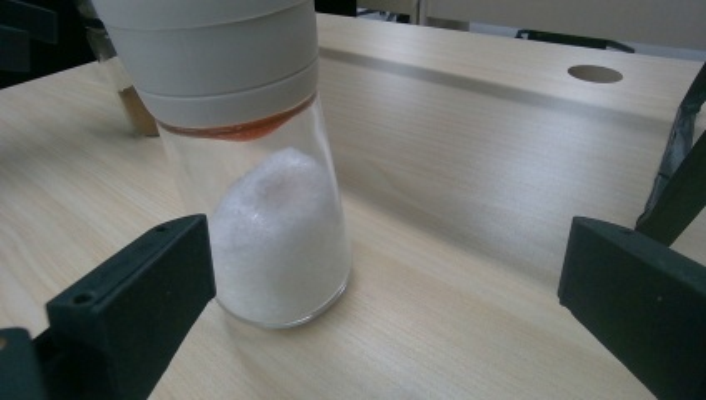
Question: Tell me the distance between the camera and the spot at (591, 115). A rough figure will do.
Answer: Approximately 27 centimeters.

Question: Distance of the spot at (603, 217) from the lens? A rough figure will do.
Answer: The camera is 19 centimeters from the spot at (603, 217).

Question: Next, the distance between the spot at (330, 315) and the spot at (591, 115). A rough figure will do.
Answer: Estimated: 25 centimeters.

Question: Depth of the spot at (273, 320) from the viewer? A rough figure will do.
Answer: Its depth is about 14 centimeters.

